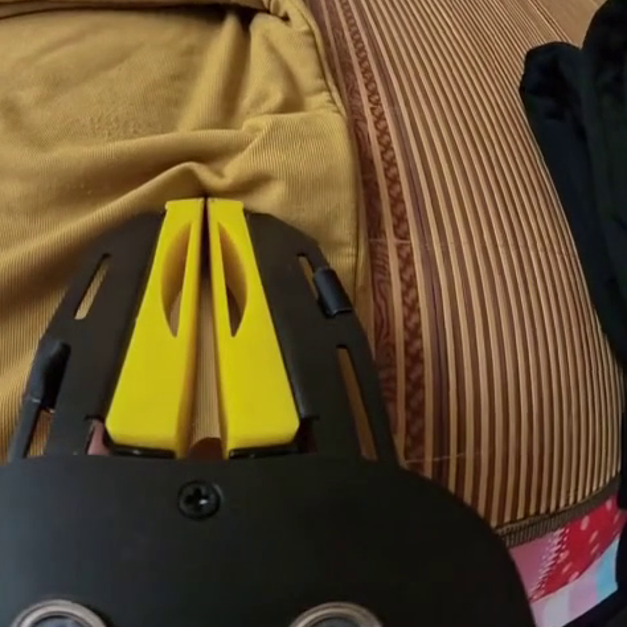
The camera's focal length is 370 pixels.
Does the camera see point (x=300, y=341) from a shorter distance than point (x=441, y=58)?
Yep.
Looking at this photo, would you say point (x=360, y=21) is nearer to the camera than point (x=119, y=349)?
Nope.
Which of point (x=209, y=176) or point (x=265, y=466) is the shorter distance from the camera?
Point (x=265, y=466) is nearer.
Range to point (x=307, y=304)?
Roughly 90 millimeters.
